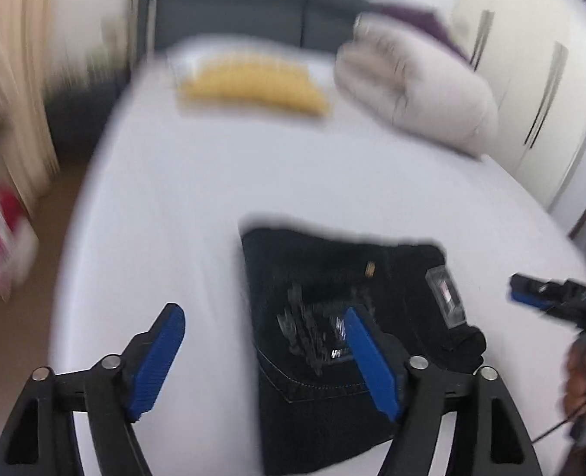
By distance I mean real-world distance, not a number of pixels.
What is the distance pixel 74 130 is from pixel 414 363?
1.641 metres

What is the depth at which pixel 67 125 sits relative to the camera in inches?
38.01

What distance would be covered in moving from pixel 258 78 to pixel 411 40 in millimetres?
750

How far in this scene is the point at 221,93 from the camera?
0.620 metres

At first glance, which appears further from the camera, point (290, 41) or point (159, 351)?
point (290, 41)

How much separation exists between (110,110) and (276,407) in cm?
150.5

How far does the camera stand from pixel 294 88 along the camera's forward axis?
2.167 ft

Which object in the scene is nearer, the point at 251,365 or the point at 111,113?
the point at 251,365

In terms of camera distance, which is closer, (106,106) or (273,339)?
(273,339)

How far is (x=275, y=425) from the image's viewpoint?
0.545 feet

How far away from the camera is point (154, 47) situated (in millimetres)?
1093

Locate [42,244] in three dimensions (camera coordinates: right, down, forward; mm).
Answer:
(-1051, 25, 774)

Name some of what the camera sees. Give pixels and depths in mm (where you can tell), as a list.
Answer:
- dark headboard (229,7)
- yellow pillow (251,87): 635 mm
- white bed (169,202)
- bundled pale duvet (416,89)
- small brass rivet (370,269)
- folded pants (329,392): 191 mm

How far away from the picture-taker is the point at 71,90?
33.69 inches

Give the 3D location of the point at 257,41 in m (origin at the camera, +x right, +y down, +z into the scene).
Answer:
(-0.181, -1.200, 1.320)

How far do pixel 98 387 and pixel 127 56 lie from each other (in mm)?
1720

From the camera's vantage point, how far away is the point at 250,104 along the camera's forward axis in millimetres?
654

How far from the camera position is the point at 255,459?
0.152 m
